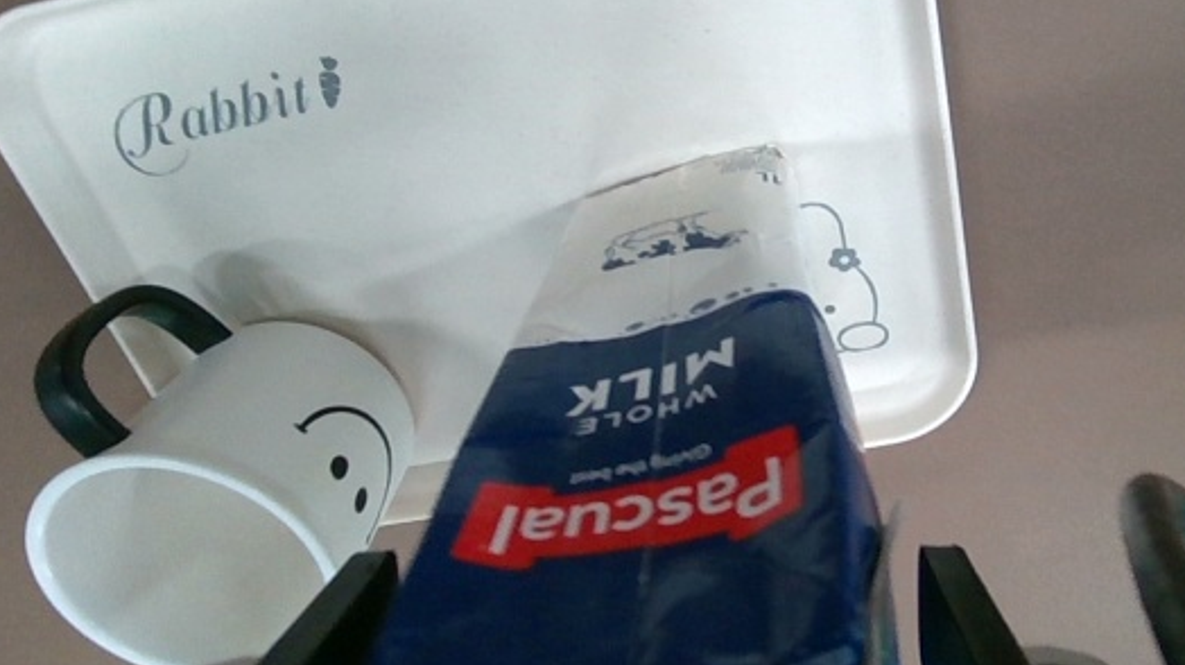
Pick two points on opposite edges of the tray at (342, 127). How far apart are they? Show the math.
Real size ≈ 30.3 cm
Edges: (63, 249), (946, 110)
Size in pixels = √((946 - 63)² + (249 - 110)²) = 894 px
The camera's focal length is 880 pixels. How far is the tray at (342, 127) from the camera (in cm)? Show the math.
Depth = focal length × real size / size in pixels = 880 × 30.3 / 894 = 29.8 cm
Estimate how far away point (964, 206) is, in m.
0.296
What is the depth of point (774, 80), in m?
0.273
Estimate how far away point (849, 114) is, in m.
0.278
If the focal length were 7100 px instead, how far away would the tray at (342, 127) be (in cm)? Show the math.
Depth = focal length × real size / size in pixels = 7100 × 30.3 / 894 = 240.6 cm
